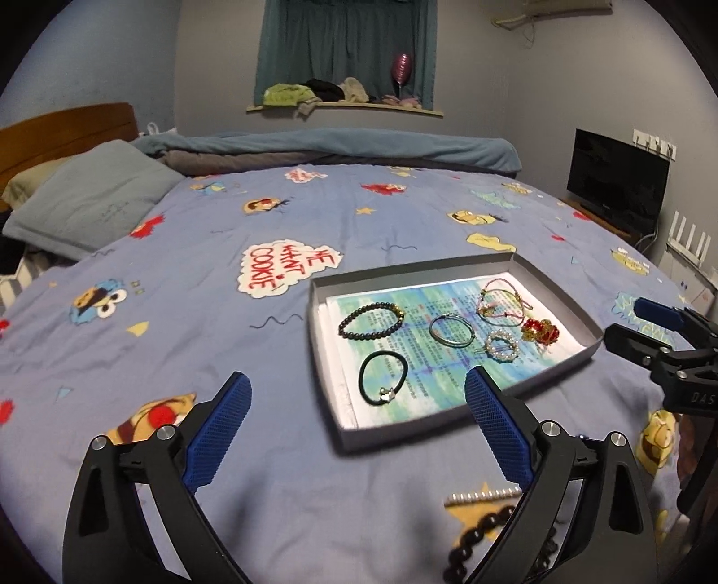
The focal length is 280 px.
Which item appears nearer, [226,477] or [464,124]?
[226,477]

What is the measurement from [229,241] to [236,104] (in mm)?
1995

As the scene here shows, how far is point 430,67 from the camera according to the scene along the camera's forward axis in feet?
5.486

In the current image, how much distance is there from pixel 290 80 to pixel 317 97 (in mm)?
587

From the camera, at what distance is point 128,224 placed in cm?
48.1

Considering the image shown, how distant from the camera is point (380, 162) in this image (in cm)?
106.6

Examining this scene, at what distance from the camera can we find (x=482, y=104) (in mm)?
1871

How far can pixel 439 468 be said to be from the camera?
0.532 ft

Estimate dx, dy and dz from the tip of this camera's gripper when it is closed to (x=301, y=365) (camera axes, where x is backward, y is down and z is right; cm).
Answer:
(-11.4, 2.8, -5.3)

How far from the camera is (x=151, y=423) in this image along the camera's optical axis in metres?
0.163

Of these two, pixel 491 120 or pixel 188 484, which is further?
pixel 491 120

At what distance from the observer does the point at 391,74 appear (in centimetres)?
212.0

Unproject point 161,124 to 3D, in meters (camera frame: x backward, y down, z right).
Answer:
(-1.348, -1.271, -1.458)

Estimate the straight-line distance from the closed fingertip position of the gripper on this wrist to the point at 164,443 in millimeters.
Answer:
93

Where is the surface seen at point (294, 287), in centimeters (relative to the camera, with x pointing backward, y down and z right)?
(-34.2, -1.2, -8.1)

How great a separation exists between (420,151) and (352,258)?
91.0 centimetres

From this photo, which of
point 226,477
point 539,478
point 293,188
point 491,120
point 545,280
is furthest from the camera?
point 491,120

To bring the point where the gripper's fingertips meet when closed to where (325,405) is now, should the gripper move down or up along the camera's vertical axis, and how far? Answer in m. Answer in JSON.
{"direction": "down", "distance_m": 0.053}

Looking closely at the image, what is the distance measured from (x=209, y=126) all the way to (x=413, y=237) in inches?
86.47

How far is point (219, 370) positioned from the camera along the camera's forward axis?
0.759ft

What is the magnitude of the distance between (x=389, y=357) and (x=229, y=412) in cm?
18.5

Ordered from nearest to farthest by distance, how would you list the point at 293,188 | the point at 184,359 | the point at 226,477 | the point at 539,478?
the point at 539,478 → the point at 226,477 → the point at 184,359 → the point at 293,188

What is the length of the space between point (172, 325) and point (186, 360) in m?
0.063

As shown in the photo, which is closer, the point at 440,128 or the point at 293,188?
the point at 293,188

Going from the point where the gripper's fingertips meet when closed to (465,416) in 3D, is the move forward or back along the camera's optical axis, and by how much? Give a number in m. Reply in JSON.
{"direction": "forward", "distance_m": 0.058}

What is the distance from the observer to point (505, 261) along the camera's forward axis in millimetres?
361

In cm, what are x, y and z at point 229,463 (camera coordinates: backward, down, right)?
(-15.6, 12.0, -9.3)
